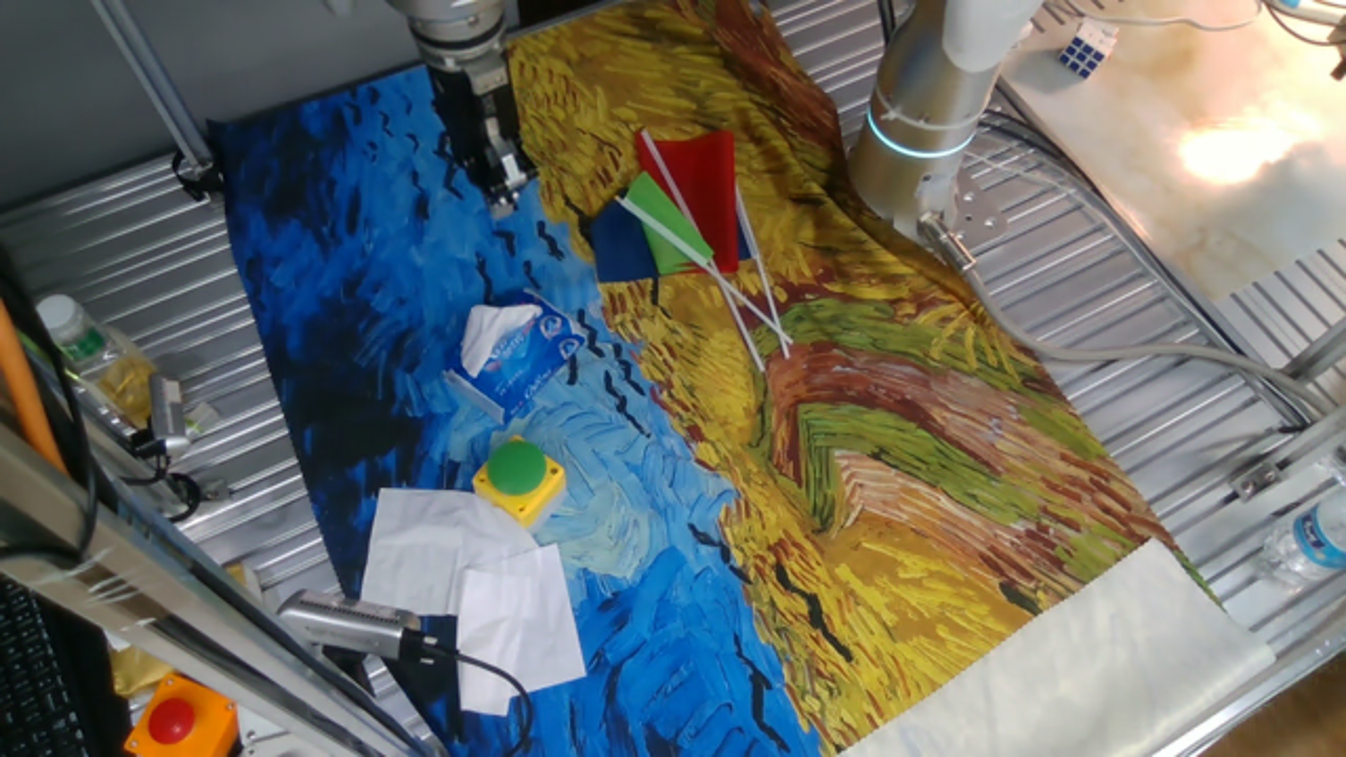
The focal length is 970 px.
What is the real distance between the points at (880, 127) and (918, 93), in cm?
8.3
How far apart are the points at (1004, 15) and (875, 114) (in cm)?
20.2
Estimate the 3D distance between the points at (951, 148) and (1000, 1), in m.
0.212
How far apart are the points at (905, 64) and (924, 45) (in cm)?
3.7
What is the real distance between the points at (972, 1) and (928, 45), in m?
0.086
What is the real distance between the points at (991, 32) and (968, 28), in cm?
3.1
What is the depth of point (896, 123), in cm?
106.1
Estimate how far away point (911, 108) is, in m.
1.032
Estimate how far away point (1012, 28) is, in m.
0.936
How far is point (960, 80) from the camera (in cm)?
98.3
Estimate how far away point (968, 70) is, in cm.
97.1
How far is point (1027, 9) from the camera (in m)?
0.921
